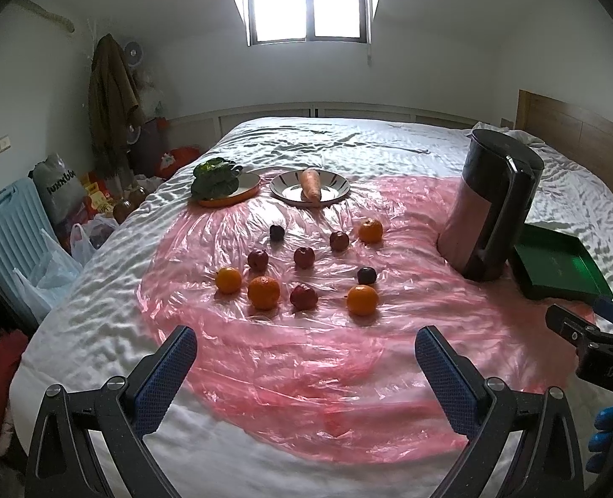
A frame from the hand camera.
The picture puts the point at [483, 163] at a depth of 0.28m.
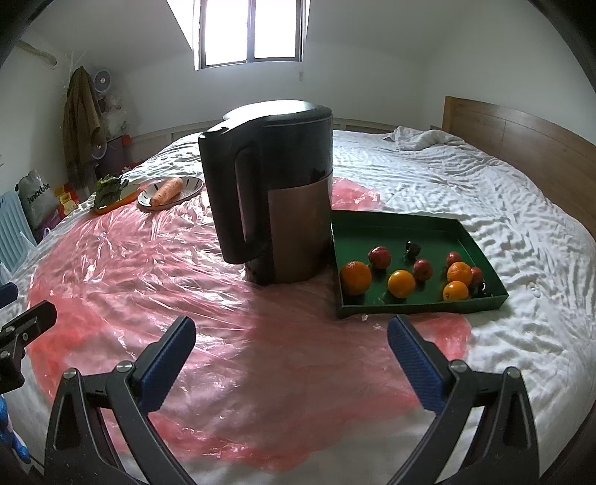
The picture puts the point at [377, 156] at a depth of 0.86m.
